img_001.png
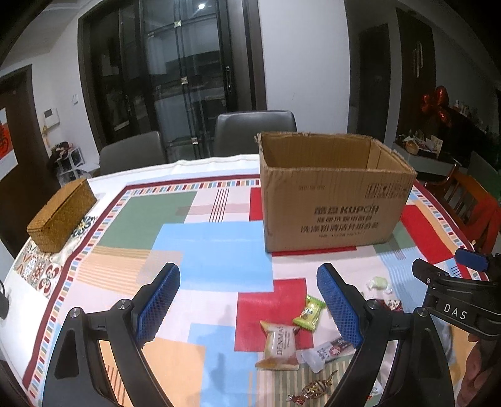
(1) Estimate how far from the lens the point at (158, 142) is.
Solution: 70.5 centimetres.
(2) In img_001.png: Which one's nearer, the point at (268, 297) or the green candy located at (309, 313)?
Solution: The green candy located at (309, 313).
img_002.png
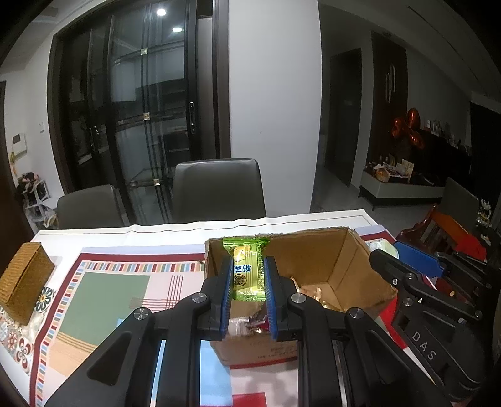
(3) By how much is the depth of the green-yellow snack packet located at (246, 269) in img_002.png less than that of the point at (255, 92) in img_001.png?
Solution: 97.2 centimetres.
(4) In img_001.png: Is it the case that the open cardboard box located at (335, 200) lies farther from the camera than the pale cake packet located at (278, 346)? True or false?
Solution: True.
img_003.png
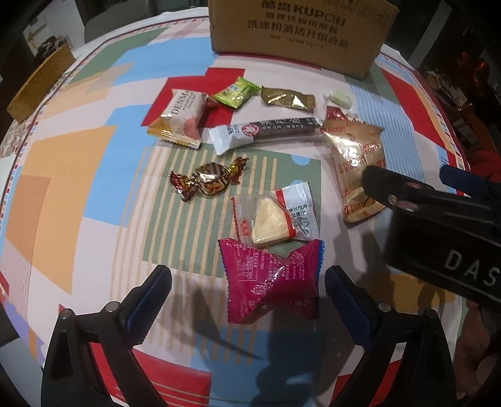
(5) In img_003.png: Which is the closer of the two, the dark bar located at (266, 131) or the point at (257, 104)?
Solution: The dark bar located at (266, 131).
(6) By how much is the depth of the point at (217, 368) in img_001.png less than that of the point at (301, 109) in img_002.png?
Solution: 89.8 centimetres.
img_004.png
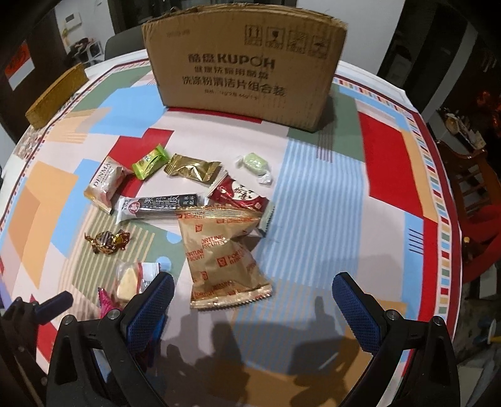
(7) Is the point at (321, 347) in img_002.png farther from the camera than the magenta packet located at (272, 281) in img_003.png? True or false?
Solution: False.
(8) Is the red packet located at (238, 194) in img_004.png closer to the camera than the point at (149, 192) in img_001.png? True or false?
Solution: True.
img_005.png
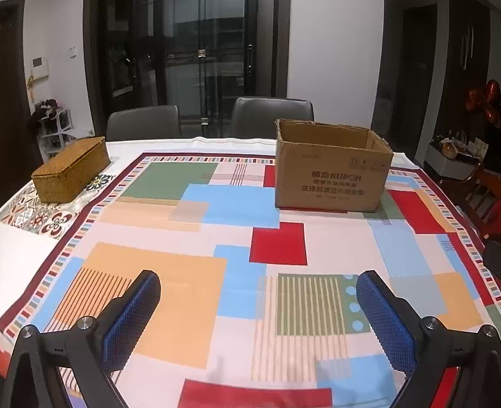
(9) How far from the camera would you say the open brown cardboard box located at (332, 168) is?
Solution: 44.0 centimetres.
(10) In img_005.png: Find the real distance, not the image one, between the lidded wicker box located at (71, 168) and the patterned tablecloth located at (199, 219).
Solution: 41.0 centimetres.
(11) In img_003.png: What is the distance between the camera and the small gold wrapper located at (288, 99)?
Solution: 17.0 centimetres.
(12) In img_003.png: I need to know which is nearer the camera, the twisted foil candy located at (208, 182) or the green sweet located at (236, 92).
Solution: The twisted foil candy.
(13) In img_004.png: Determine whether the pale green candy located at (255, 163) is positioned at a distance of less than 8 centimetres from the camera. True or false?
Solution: False.
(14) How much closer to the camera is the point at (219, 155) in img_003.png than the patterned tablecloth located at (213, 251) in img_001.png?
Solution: 16.4 centimetres.
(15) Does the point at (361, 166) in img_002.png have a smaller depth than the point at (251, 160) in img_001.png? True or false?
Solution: False.
